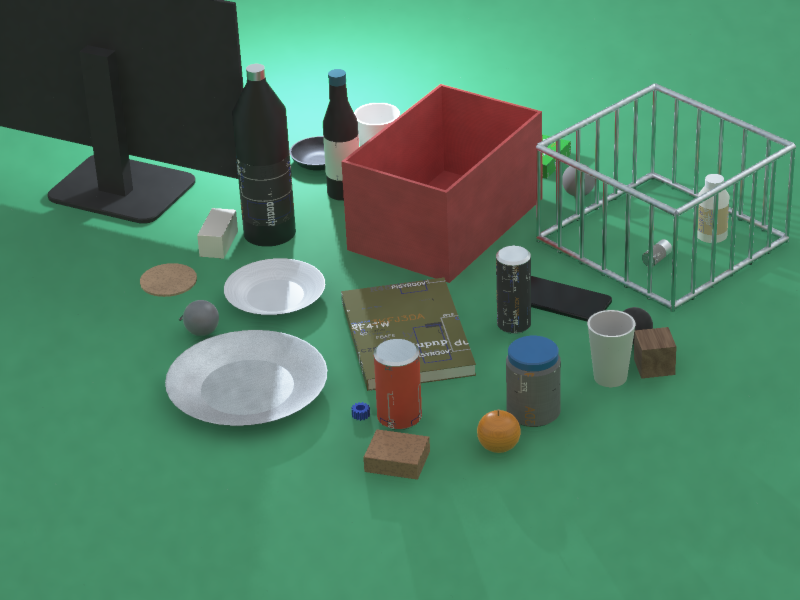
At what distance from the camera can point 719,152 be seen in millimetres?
3522

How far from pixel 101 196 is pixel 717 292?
1.08 m

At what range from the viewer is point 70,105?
3.66 meters

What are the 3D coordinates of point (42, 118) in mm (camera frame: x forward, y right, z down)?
(3707, -622, -316)

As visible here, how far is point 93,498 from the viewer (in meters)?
3.01

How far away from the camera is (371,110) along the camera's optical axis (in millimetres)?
3739

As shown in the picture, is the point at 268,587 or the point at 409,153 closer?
the point at 268,587

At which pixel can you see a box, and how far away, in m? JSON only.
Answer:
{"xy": [217, 233], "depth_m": 3.504}

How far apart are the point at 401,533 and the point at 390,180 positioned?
69.5 centimetres

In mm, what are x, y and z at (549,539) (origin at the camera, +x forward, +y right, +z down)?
(2898, 204, 326)

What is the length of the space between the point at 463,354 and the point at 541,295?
0.706 ft

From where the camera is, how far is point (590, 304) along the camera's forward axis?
3.35 m

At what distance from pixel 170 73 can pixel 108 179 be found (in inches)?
10.19

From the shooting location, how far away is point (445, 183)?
3686mm

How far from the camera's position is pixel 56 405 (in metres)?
3.20

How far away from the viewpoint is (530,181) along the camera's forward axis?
3.58 metres

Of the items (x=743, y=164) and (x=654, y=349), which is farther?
(x=743, y=164)

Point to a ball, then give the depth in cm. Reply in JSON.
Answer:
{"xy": [200, 318], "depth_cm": 329.8}

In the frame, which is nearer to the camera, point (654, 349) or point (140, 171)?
point (654, 349)
